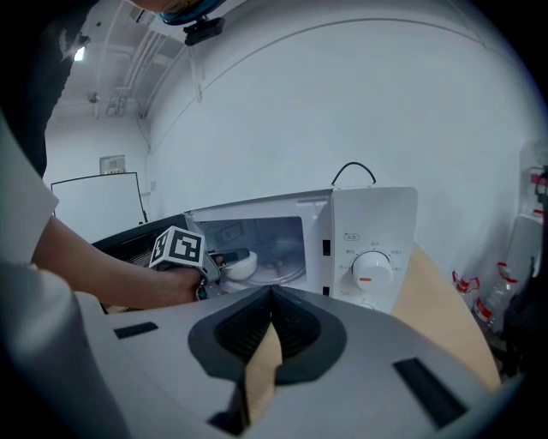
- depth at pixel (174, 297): 15 centimeters
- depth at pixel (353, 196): 10 centimeters
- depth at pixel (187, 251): 19 centimeters
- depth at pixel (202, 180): 104 centimeters
